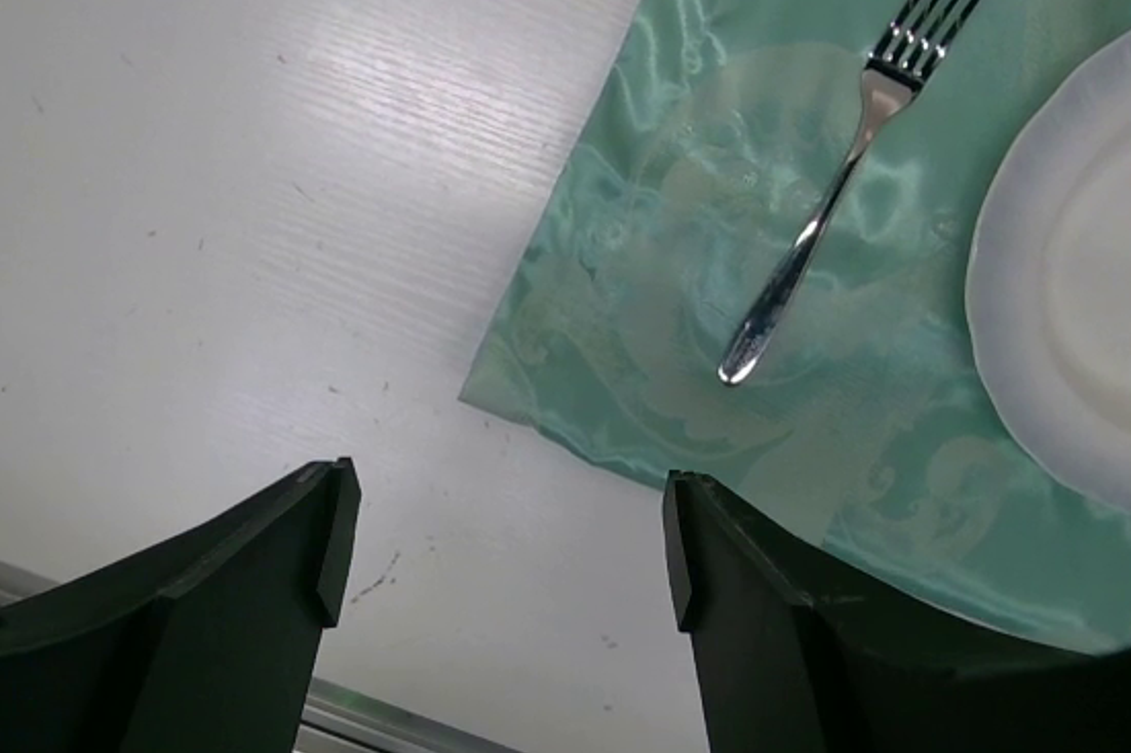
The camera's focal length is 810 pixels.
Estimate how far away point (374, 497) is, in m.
0.40
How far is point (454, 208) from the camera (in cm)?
36.0
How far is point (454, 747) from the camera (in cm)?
44.4
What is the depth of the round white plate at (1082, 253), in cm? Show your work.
True span ~ 16.8 cm
Edges: (1080, 66), (1080, 491)
Span in pixels = 491 - 66 = 425 px
Depth = focal length * true span / span in pixels = 810 * 16.8 / 425 = 32.0 cm
